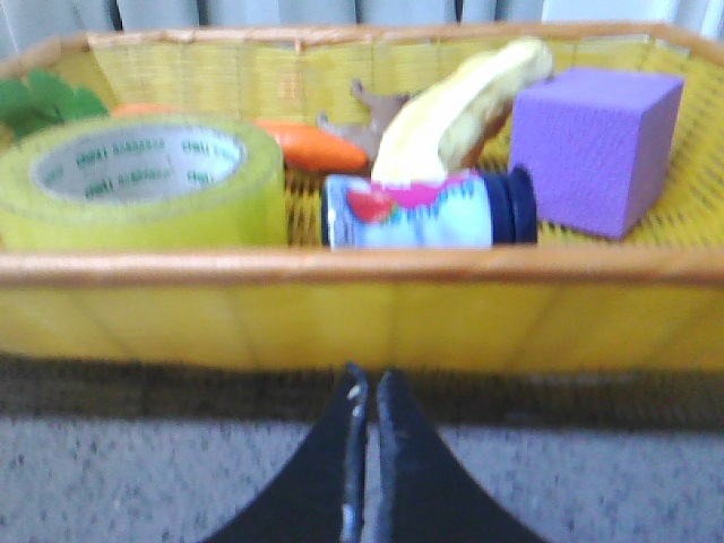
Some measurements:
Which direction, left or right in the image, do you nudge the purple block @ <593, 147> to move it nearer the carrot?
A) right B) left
B
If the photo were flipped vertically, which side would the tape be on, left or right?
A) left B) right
A
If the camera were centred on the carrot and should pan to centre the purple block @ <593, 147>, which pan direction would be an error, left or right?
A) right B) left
B
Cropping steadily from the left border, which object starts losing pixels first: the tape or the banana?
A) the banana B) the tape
B
